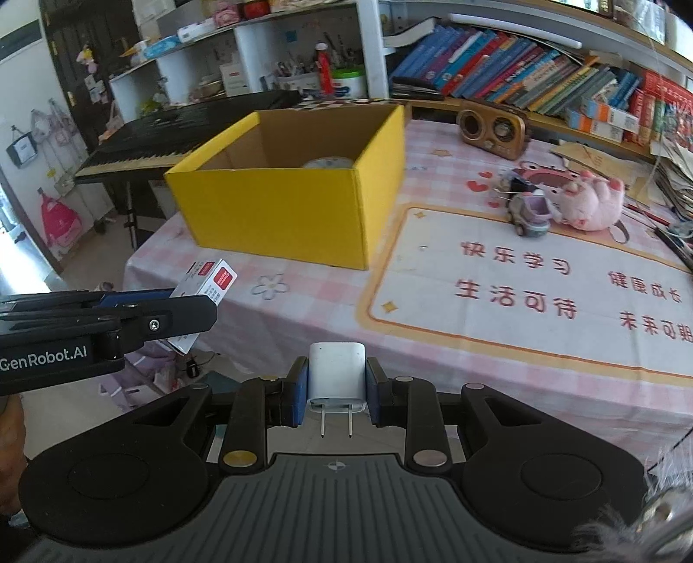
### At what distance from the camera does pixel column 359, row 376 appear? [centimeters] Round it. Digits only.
13

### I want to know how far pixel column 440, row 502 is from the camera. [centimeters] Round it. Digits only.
4

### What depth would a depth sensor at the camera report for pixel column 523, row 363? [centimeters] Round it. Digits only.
24

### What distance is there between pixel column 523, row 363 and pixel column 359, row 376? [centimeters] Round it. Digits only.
19

